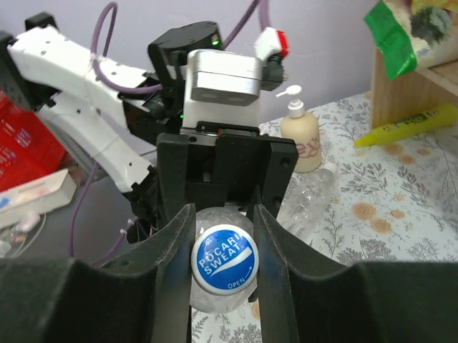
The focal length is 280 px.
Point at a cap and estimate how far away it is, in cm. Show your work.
Location: (225, 256)
Edge pixels: (225, 224), (225, 294)
Size in the image = 294 - 224 = 70 px
True size ~ 2.8 cm
Depth = focal length * true size / size in the image = 280 * 2.8 / 70 = 11.2 cm
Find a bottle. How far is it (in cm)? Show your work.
Location: (299, 126)
Edge pixels: (280, 131), (319, 126)
Size in the image = sqrt((319 - 280)**2 + (131 - 126)**2) = 39 px
True size ~ 7.6 cm
Depth = focal length * true size / size in the image = 280 * 7.6 / 39 = 54.6 cm
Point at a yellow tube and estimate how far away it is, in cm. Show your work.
Location: (442, 116)
Edge pixels: (403, 119), (408, 136)
Size in the image = sqrt((408 - 403)**2 + (136 - 119)**2) = 18 px
True size ~ 3.8 cm
Depth = focal length * true size / size in the image = 280 * 3.8 / 18 = 59.1 cm
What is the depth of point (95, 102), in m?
0.352
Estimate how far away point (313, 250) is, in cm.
8.6
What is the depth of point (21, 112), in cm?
81.3
